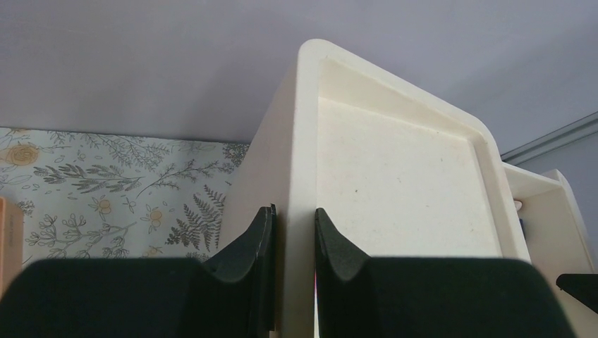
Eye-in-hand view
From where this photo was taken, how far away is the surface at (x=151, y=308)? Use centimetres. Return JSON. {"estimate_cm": 3.1}
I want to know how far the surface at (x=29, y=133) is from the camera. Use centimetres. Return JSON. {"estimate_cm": 35.2}
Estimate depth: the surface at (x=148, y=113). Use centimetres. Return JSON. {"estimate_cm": 35.9}
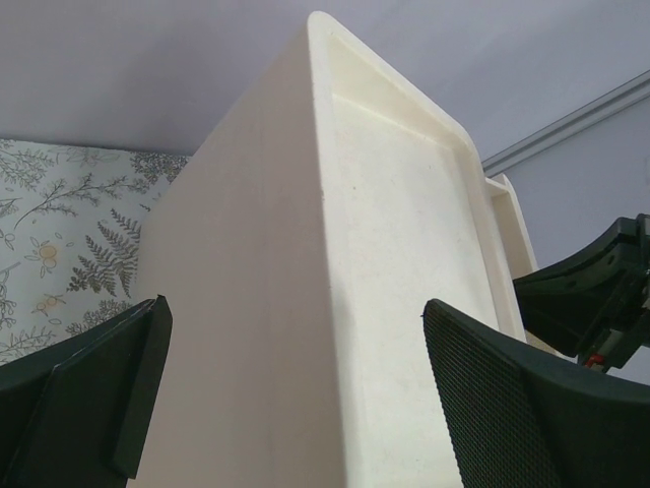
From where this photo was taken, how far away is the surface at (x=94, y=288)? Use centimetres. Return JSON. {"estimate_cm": 37.5}
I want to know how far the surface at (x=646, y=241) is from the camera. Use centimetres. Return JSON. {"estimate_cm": 29.7}
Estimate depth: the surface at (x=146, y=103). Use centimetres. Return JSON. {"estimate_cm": 38.6}
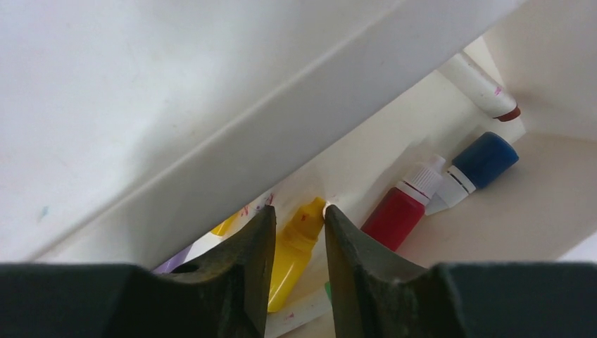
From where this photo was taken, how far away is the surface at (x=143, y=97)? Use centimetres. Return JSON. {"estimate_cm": 6.4}
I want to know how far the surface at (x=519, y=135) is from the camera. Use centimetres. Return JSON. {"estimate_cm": 16.0}
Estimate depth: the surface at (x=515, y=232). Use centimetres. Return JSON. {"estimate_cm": 12.4}
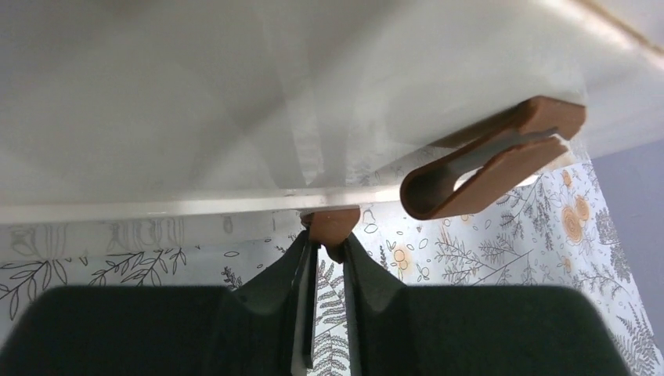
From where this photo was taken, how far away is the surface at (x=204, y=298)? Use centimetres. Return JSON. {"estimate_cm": 3.7}
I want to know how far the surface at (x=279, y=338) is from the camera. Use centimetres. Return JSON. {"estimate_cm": 6.5}
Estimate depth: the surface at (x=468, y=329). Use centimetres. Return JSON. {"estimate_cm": 3.1}
